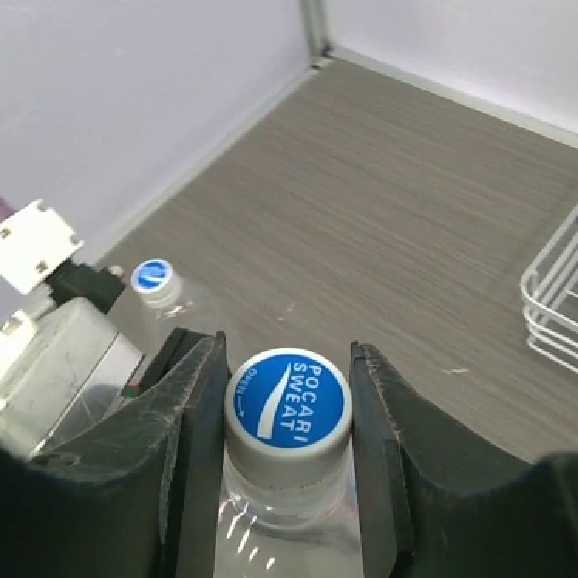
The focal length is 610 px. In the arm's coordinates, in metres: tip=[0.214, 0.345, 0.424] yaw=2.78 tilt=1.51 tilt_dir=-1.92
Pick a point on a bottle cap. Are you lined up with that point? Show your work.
Bottle cap: pixel (288, 399)
Where the gripper would land if lowered straight down: (290, 359)
Error right in the picture ≈ 0.002 m
Error up in the picture ≈ -0.015 m
Picture right, in the arm's axes = (cos(yaw), sin(yaw)) = (cos(2.78), sin(2.78)) = (-0.935, 0.354)
Picture up, in the arm's axes = (-sin(yaw), cos(yaw)) = (-0.354, -0.935)
Move = error right * picture right + error up * picture up = 0.002 * (-0.935, 0.354) + (-0.015) * (-0.354, -0.935) = (0.003, 0.015) m
Goal = tip + move = (0.214, 0.345) + (0.003, 0.015) = (0.217, 0.360) m
Distance to move = sqrt(0.003^2 + 0.015^2) = 0.015 m
Lined up (within 0.02 m)? 0.015 < 0.02, so yes
